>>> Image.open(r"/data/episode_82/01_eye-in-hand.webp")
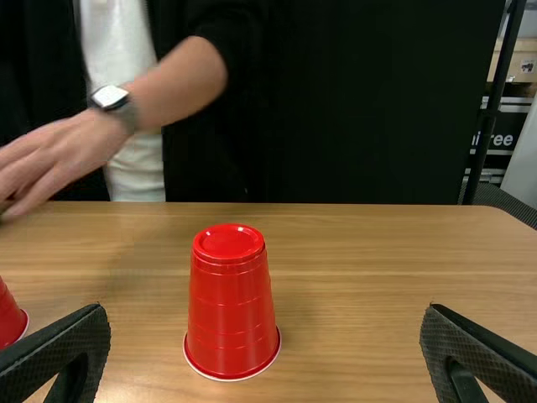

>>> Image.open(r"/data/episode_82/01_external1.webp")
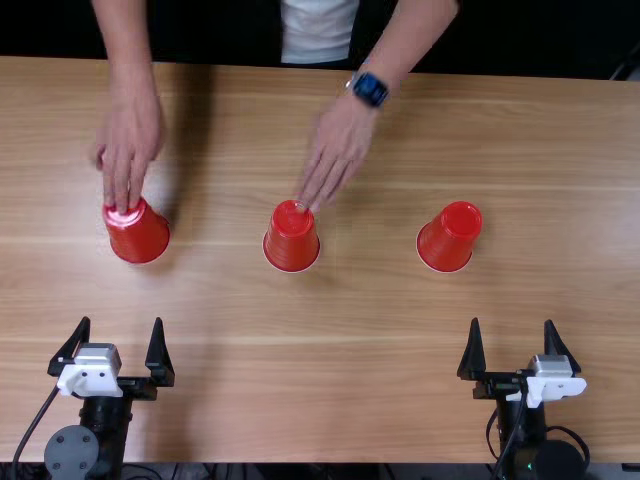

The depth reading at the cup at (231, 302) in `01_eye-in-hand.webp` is 268 millimetres.
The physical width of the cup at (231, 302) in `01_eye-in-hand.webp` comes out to 75 millimetres.
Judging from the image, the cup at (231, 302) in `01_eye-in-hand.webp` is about 140 millimetres long.
